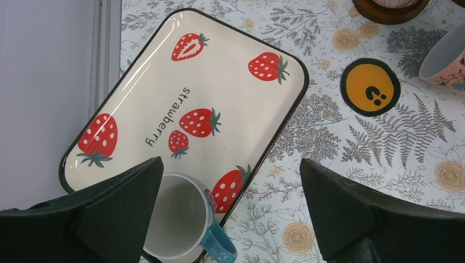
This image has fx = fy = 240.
Operator: Is the dark brown coaster near x=383, y=16 positioned less than 70 centimeters from the arm's fingertips? (Y/N)
Robot: Y.
